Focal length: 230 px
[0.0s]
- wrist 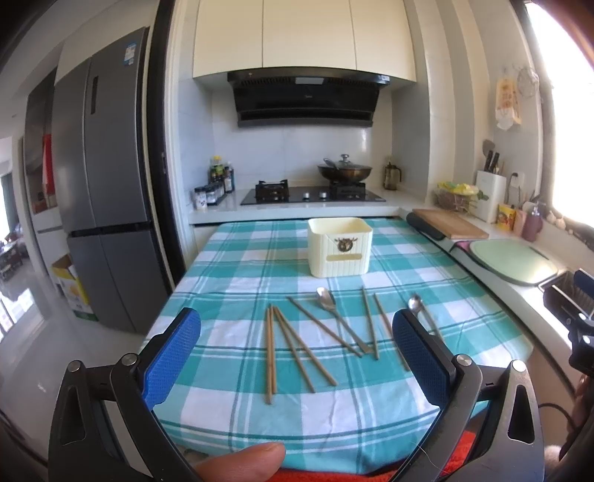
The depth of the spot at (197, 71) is 88.2 cm.
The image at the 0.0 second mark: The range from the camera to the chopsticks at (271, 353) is 37.5 cm.
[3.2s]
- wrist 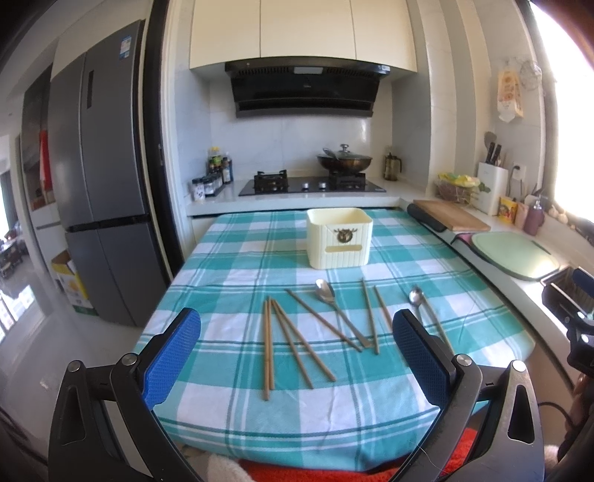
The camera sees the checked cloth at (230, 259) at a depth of 64.8 cm.
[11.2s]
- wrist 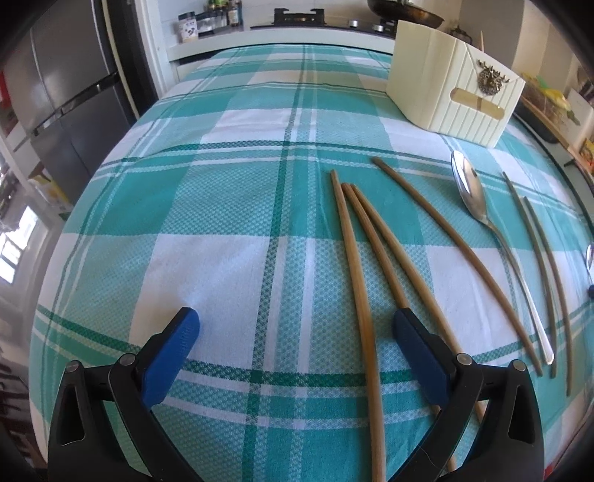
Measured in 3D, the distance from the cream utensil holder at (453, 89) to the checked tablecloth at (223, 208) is 26.0 cm.
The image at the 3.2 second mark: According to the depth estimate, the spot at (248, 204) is 100.6 cm from the camera.
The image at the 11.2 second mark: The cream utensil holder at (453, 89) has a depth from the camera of 15.8 cm.
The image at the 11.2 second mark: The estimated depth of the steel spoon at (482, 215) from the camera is 14.2 cm.
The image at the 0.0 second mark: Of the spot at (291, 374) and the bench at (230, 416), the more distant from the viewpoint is the spot at (291, 374).
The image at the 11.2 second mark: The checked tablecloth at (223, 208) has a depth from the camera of 14.7 cm.
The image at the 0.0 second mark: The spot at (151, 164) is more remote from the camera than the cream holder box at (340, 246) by 25.9 cm.
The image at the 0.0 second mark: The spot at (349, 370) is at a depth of 33.2 cm.
